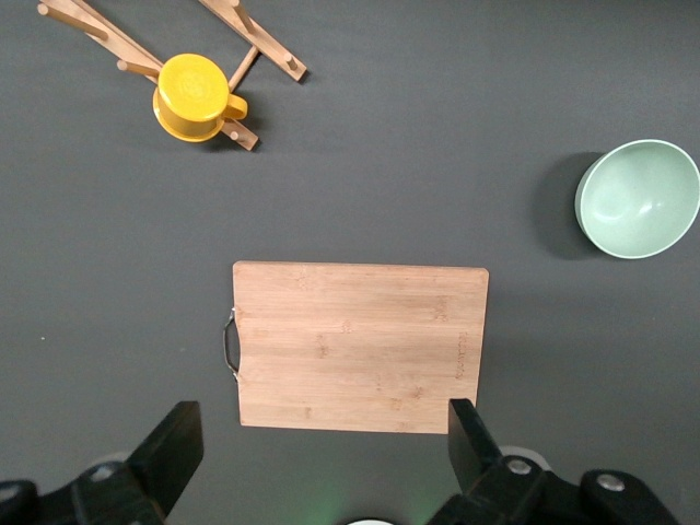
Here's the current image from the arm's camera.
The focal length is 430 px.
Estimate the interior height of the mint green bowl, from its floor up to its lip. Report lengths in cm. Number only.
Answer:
4.4
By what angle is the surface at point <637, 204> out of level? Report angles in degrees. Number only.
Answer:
21
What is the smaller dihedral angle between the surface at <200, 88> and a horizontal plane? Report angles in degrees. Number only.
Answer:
26
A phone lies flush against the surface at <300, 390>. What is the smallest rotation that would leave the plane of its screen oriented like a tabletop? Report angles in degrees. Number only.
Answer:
0
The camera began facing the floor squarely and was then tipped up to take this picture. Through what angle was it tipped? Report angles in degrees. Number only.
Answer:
12
